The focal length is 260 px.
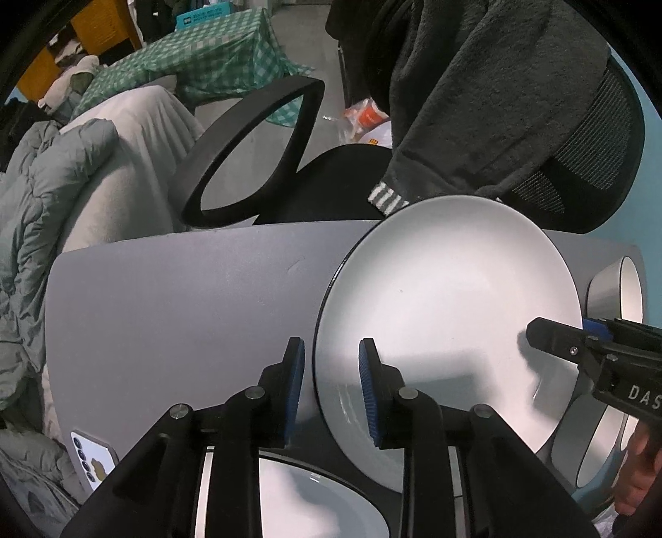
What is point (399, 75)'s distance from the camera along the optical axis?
26.0cm

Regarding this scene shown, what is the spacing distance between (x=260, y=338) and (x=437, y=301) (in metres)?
0.110

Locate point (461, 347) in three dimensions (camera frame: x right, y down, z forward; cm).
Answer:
(8.1, 4.1, 13.7)

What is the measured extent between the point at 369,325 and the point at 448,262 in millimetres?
62

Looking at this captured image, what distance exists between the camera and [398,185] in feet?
1.294

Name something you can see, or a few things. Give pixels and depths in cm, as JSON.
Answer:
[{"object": "grey worktop", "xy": [186, 298], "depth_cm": 15.2}]

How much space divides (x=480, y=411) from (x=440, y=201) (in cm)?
10.5

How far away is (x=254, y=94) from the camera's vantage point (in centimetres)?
25.8

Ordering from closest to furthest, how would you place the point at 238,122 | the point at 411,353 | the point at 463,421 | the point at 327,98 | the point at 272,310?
1. the point at 463,421
2. the point at 411,353
3. the point at 272,310
4. the point at 238,122
5. the point at 327,98

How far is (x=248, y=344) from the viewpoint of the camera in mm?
150

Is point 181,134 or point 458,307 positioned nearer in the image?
point 458,307

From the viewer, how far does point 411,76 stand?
252 millimetres

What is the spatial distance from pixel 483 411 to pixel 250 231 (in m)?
0.160

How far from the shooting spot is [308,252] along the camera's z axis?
0.162 m

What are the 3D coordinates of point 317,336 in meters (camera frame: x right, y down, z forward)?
(-0.005, 0.025, 0.110)

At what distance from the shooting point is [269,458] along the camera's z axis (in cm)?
10.7

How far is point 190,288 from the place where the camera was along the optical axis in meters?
0.153

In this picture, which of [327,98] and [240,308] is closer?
[240,308]
